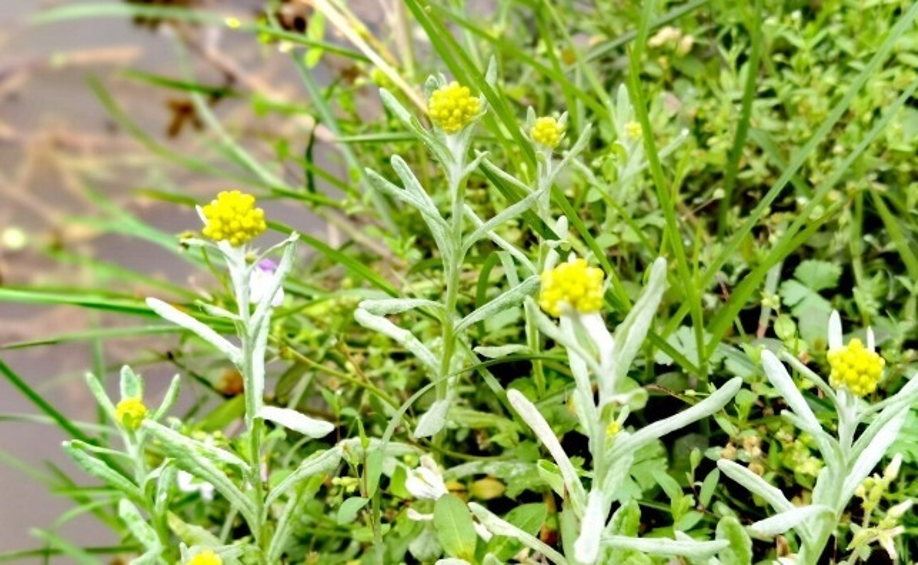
Of the broad green leaf located at column 454, row 528 and the silvery-white leaf located at column 634, row 328, the one sitting further away is the broad green leaf.
The span of the small yellow flower head located at column 571, row 288 from edge to edge is fourteen millimetres.
The cudweed plant located at column 459, row 233 is at a depth of four hundred one millimetres.
The estimate for the length of the silvery-white leaf located at column 634, row 328 is thirty-five millimetres.
Edge to edge, the cudweed plant located at column 459, row 233 spans fifty-two millimetres.
The object referred to as the cudweed plant located at column 459, row 233 is roughly one hundred eight millimetres long.
When the small yellow flower head located at column 571, row 288 and the clustered florets located at column 233, row 219 are compared by camera distance, the farther is the clustered florets.
From the image, the width of the clustered florets located at column 233, row 219 is estimated at fifteen millimetres.
